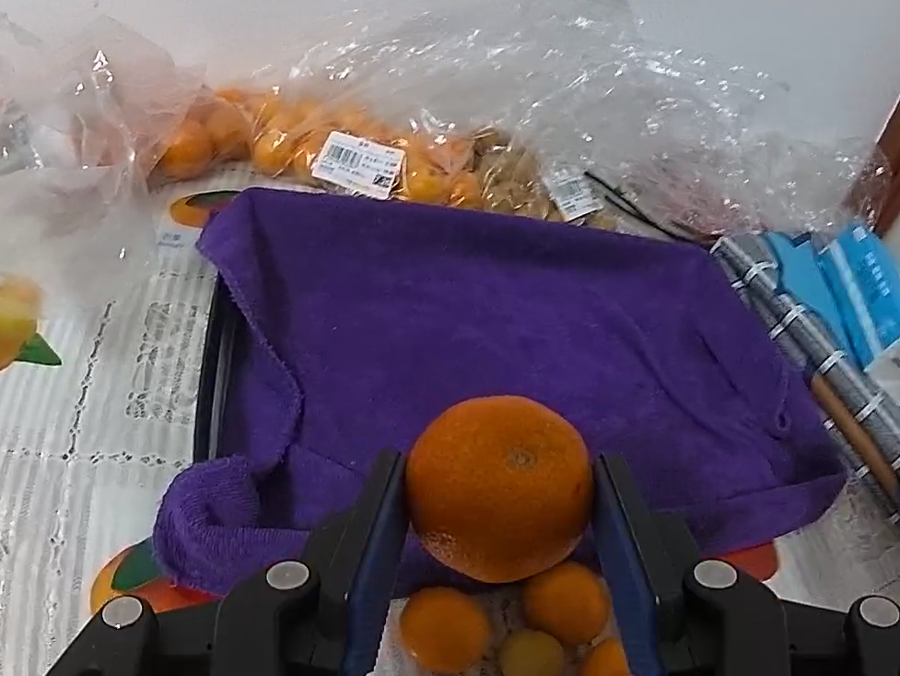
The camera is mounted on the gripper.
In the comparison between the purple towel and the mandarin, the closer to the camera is the mandarin.
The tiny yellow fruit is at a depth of 18cm.
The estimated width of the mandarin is 4cm.
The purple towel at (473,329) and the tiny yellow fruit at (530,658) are 18cm apart.
